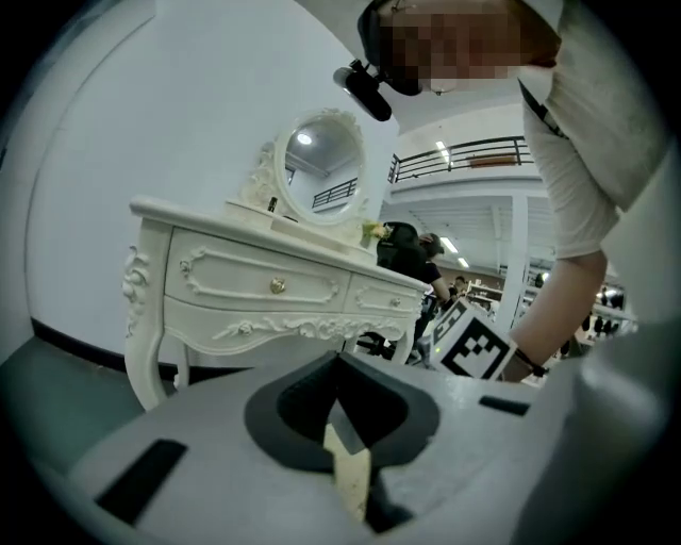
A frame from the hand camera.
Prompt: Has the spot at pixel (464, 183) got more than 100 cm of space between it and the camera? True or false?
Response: True.

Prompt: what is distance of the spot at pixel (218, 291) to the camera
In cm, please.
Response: 23.6 cm.

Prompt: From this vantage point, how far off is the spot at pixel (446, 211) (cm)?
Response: 294.8 cm.

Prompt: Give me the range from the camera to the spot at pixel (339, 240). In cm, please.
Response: 85.2 cm.

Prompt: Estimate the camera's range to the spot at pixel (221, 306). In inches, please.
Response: 9.6 in.

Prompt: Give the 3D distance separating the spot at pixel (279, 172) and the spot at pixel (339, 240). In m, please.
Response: 0.441 m.

